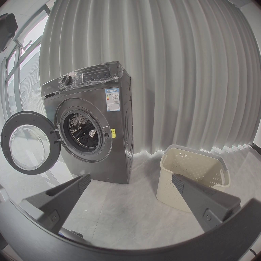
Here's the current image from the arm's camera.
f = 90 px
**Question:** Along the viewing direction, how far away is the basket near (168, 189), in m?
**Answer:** Its depth is about 0.414 m.

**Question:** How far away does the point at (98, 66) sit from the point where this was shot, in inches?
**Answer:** Roughly 13.7 in from the viewpoint.

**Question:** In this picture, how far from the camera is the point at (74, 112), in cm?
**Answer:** The depth is 46.1 cm.

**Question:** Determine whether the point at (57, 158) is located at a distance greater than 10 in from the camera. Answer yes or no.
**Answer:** yes

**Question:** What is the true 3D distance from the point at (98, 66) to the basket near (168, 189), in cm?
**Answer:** About 73.7 cm apart.

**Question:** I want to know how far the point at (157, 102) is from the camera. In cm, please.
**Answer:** Approximately 78.2 cm.

